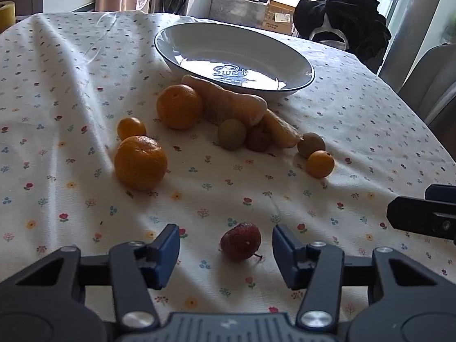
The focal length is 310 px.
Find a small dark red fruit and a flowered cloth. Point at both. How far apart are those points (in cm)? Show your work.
Small dark red fruit: pixel (241, 242), depth ≈ 18.7 cm
Flowered cloth: pixel (9, 178), depth ≈ 19.8 cm
Gap in the image plane ≈ 18.7 cm
Depth gap = 19.8 − 18.7 = 1.1 cm
Total distance = √(gap in the image plane² + depth gap²) = √(18.7² + 1.1²) = 18.7 cm
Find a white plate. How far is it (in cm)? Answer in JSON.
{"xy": [241, 59], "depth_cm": 43.0}
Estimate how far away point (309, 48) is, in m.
0.583
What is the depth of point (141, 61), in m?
0.377
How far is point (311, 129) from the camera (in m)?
0.340
